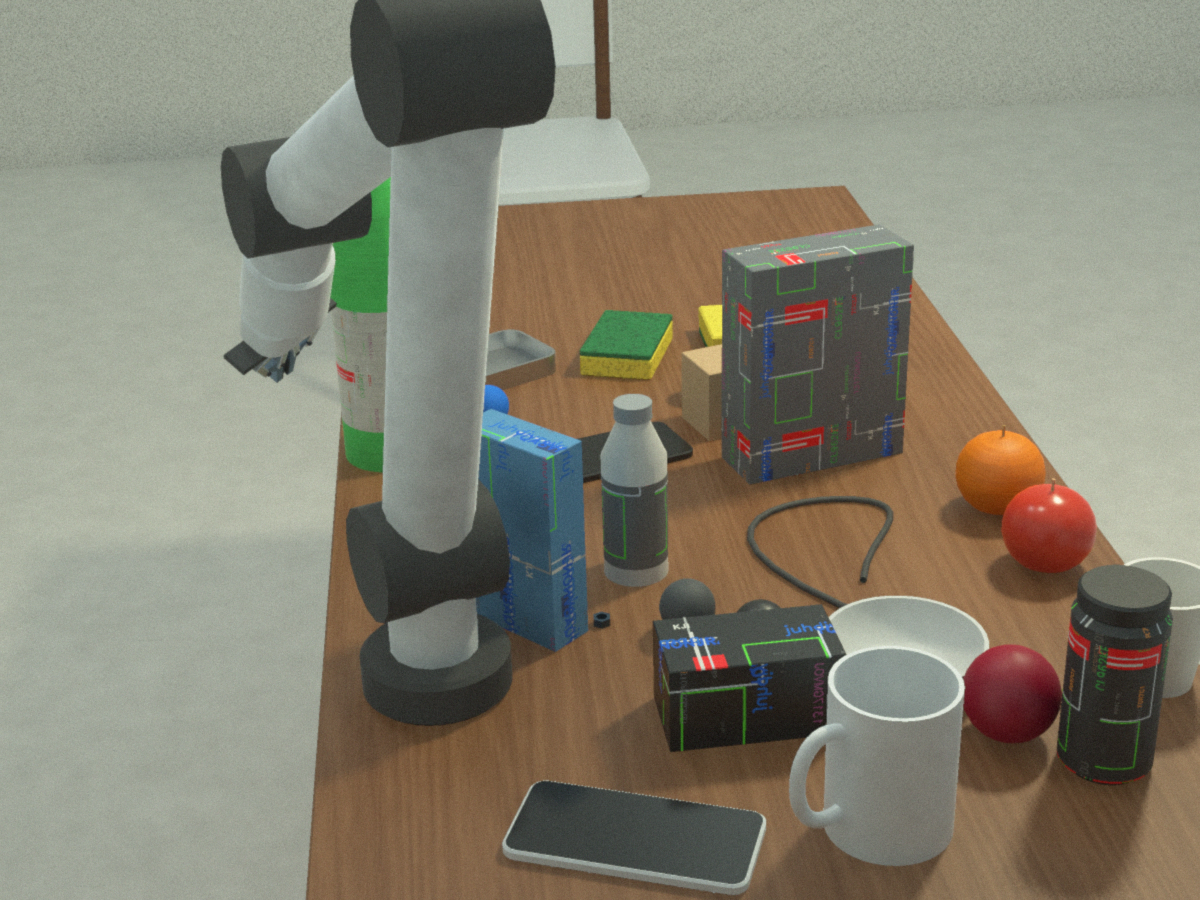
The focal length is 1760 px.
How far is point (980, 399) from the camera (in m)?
1.702
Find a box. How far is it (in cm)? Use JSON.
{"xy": [743, 676], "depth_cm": 118.4}
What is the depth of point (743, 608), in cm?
129.6
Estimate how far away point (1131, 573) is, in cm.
113.4
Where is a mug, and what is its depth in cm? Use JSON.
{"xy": [886, 757], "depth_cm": 105.8}
